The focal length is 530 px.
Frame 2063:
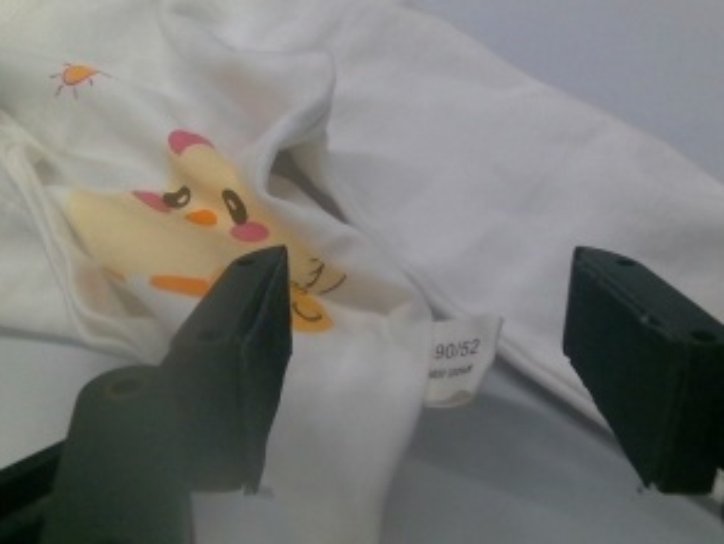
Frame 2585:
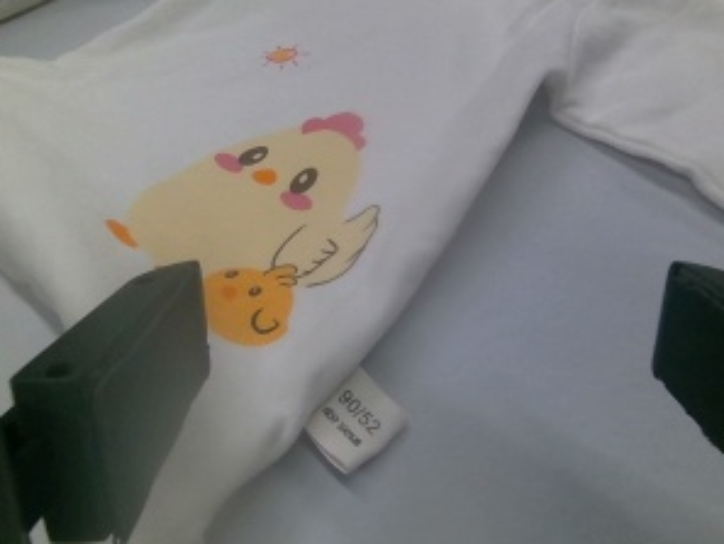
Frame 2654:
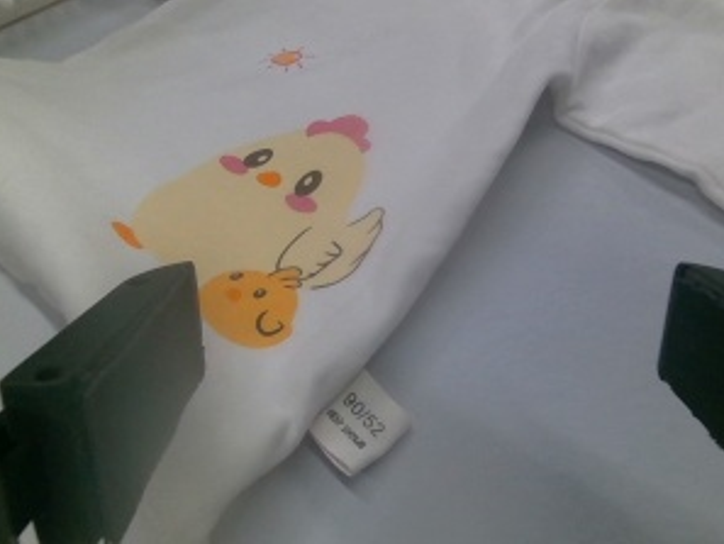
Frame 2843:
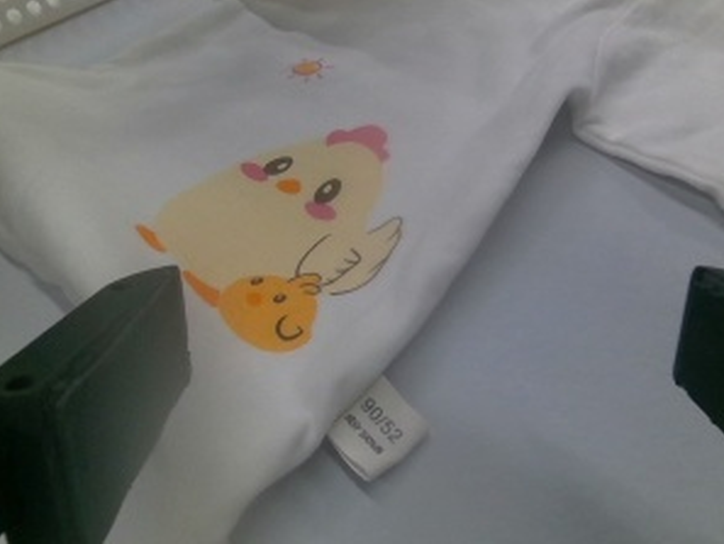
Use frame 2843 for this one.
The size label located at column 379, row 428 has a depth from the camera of 14 cm.
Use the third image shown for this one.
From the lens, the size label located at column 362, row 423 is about 14 cm away.
